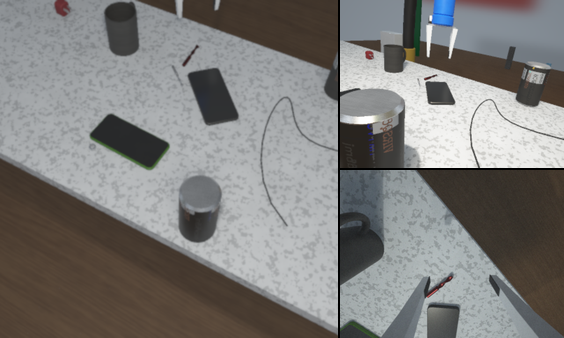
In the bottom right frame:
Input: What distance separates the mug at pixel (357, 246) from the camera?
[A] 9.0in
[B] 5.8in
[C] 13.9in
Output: [B] 5.8in
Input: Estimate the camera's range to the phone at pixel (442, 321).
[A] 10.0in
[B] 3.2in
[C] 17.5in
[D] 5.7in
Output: [A] 10.0in
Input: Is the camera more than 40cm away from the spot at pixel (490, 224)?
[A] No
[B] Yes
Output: [B] Yes
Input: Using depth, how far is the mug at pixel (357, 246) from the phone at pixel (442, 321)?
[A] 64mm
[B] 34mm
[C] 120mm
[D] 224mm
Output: [D] 224mm
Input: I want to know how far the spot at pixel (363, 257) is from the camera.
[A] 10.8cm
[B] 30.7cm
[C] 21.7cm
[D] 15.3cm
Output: [D] 15.3cm
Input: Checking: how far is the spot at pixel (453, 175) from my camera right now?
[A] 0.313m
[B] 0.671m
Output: [B] 0.671m
